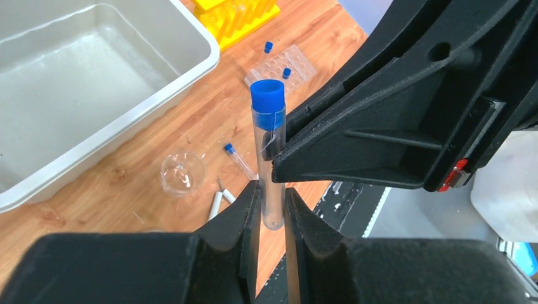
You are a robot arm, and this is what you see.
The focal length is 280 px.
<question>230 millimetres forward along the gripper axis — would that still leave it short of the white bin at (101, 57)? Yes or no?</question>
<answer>Yes</answer>
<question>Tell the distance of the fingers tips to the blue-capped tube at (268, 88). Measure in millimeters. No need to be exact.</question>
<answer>66 millimetres, roughly.</answer>
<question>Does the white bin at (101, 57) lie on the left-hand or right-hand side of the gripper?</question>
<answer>I'm going with left.</answer>
